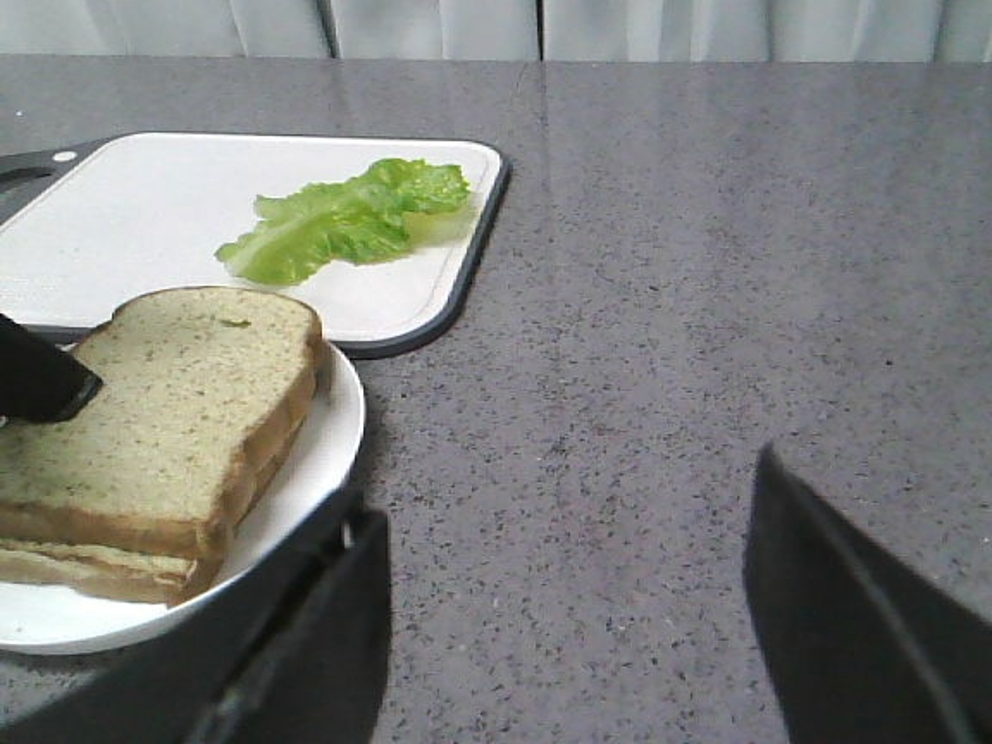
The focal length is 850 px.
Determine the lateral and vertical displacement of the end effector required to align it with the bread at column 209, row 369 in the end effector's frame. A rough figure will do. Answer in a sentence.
To line the gripper up with the bread at column 209, row 369 in its own frame, it should move 15 cm to the left and 8 cm down.
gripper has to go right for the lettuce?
no
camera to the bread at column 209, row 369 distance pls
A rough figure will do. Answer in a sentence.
The bread at column 209, row 369 appears at a camera distance of 37 cm.
